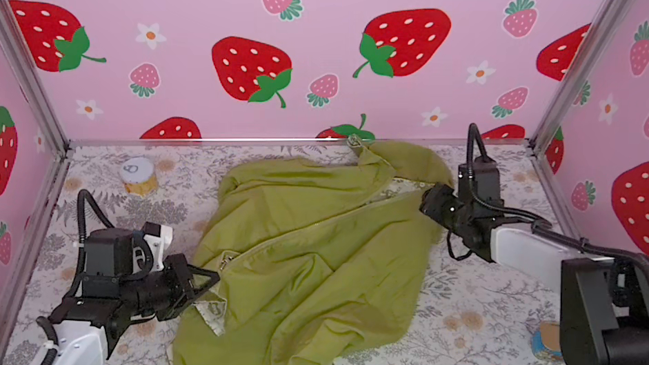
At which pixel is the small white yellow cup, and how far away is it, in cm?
(138, 176), 110.8 cm
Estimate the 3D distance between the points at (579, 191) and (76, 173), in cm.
115.3
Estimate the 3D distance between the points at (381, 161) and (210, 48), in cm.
44.7
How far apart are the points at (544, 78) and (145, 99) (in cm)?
91.2
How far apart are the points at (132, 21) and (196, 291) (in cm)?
59.1
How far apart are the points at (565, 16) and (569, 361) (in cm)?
77.7
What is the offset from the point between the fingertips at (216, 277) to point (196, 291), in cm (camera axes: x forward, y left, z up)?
-5.9, 2.4, -1.2
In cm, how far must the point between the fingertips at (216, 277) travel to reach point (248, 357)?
16.7
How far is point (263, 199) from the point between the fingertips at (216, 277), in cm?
25.3
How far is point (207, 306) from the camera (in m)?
0.919
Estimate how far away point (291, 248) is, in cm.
98.9
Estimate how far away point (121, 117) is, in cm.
122.2
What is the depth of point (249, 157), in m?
1.216
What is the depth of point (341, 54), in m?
1.094
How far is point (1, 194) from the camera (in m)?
1.019
